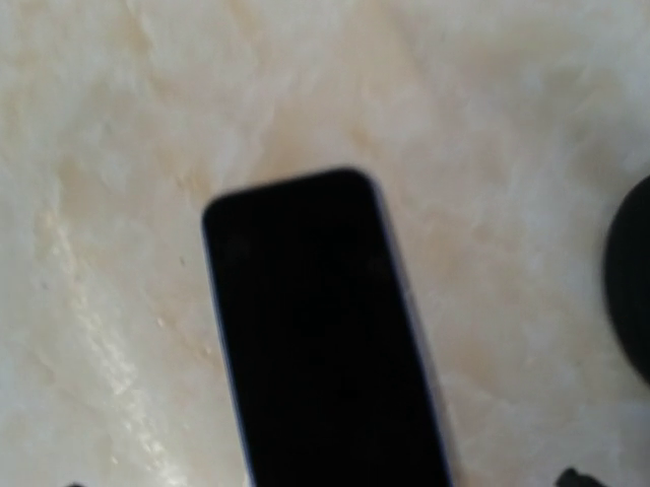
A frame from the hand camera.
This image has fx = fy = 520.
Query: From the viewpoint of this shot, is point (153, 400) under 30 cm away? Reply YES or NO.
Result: YES
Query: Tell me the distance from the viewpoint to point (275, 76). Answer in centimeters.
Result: Around 22.6 cm
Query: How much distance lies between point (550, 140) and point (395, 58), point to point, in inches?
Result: Around 3.1 in
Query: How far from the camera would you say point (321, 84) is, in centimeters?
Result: Around 22.4 cm
